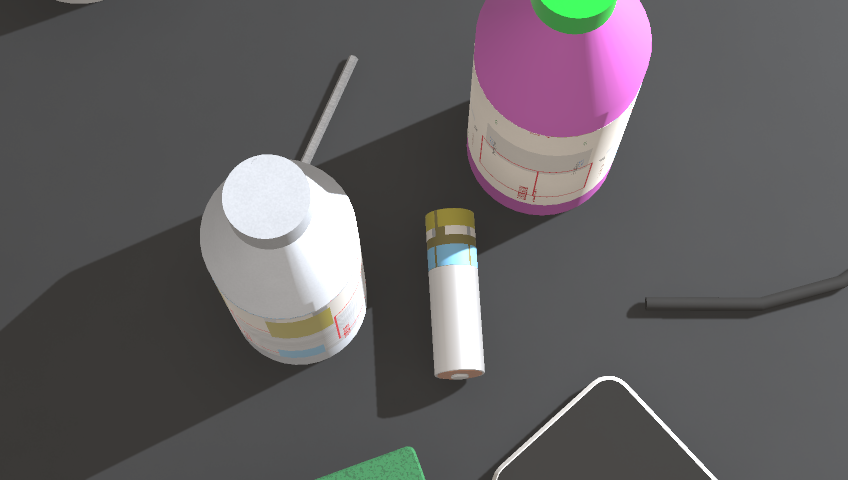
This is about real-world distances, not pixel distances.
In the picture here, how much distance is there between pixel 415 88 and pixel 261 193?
18.1cm

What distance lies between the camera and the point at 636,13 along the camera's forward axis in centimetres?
54.2

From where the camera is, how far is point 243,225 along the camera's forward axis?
501 millimetres

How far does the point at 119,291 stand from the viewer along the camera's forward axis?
0.644 meters

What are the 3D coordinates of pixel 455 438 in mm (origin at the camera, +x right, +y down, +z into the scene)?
(13, 83, 626)

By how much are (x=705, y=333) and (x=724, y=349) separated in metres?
0.010

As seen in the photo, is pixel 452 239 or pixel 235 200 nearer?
pixel 235 200

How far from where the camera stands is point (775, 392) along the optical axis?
24.88 inches

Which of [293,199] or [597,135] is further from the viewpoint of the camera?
[597,135]

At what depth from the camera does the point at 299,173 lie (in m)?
0.506

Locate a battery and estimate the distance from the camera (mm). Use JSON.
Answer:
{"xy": [454, 294], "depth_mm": 622}

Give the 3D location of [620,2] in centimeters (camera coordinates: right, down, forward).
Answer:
(7.0, -8.4, 52.9)

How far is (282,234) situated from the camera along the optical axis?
0.500 meters

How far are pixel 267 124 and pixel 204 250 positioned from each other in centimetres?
13.5

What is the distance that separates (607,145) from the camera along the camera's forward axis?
0.589 meters

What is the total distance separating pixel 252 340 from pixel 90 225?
96mm

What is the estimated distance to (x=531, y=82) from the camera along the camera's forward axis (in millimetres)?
534

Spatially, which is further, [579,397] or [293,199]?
[579,397]
